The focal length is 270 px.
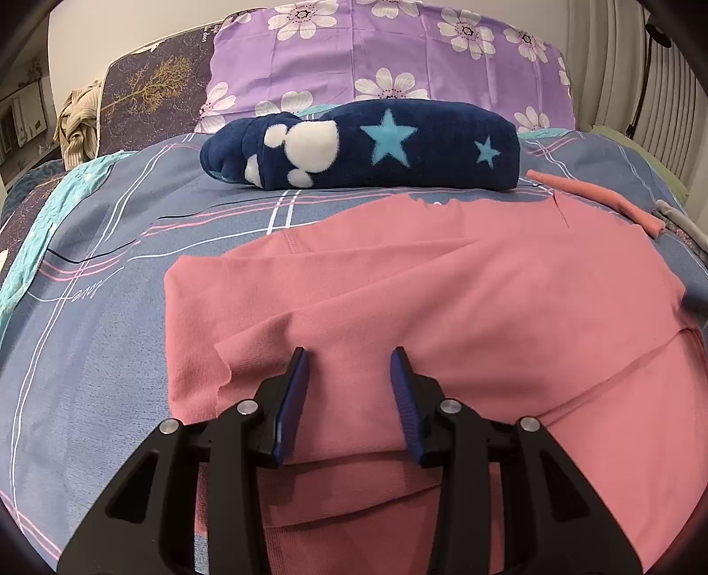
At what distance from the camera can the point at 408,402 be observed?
82mm

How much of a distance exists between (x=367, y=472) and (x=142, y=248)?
0.823 ft

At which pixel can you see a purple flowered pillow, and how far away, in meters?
(376,58), 0.626 meters

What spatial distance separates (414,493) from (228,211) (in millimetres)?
249

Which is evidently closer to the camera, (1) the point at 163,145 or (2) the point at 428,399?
(2) the point at 428,399

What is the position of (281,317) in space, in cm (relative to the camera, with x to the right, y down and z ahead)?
(-3.0, 1.3, 11.7)

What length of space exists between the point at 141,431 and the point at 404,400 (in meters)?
0.13

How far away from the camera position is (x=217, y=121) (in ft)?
2.03

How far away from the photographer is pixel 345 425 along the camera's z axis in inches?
3.58

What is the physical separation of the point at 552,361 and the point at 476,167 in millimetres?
187

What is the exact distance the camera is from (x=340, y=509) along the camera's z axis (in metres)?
0.07

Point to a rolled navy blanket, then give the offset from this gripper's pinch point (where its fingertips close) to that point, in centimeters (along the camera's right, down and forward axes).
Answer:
(376, 146), offset (2.4, -16.8, 10.0)

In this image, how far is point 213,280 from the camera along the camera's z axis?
13.4 centimetres

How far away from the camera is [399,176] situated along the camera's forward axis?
24.2 cm

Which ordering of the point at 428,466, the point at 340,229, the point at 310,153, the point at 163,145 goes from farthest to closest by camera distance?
the point at 163,145
the point at 310,153
the point at 340,229
the point at 428,466

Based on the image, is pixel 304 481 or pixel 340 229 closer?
pixel 304 481

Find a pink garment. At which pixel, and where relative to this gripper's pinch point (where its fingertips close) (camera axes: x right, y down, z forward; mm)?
[443,274], offset (47, -42, 2)

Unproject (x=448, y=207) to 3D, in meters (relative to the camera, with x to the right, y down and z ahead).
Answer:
(0.076, -0.064, 0.198)

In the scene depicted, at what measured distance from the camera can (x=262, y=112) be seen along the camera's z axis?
64.1cm

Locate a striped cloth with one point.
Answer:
(80, 128)

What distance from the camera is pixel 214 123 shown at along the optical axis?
0.62 metres
